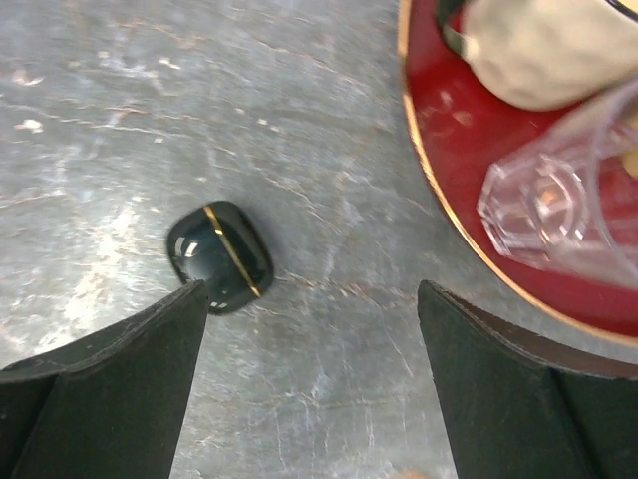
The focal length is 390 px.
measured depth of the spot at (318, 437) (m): 0.207
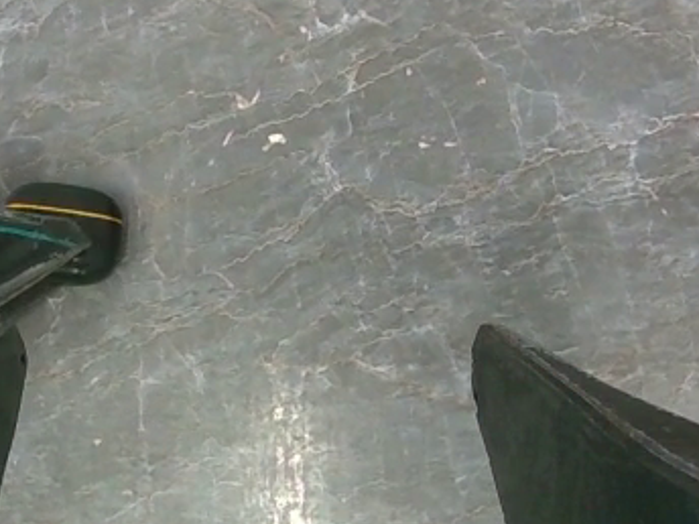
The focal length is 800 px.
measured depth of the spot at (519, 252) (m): 0.314
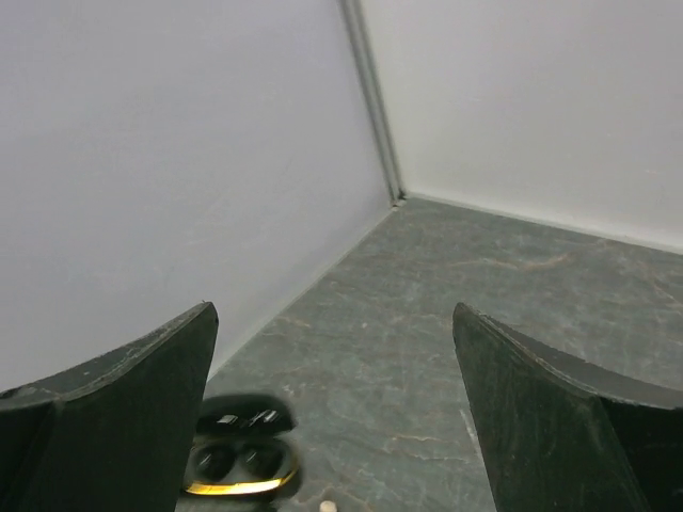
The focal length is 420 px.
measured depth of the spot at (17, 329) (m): 0.521
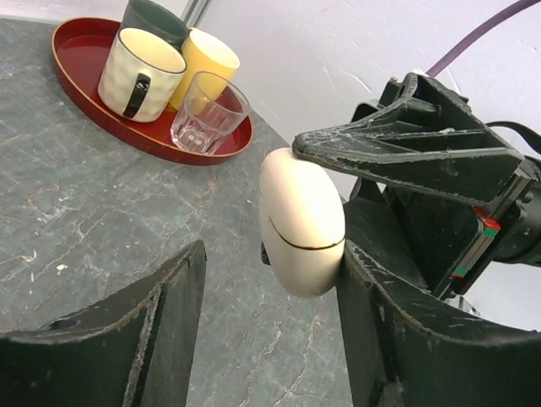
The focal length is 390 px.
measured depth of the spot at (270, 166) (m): 0.133
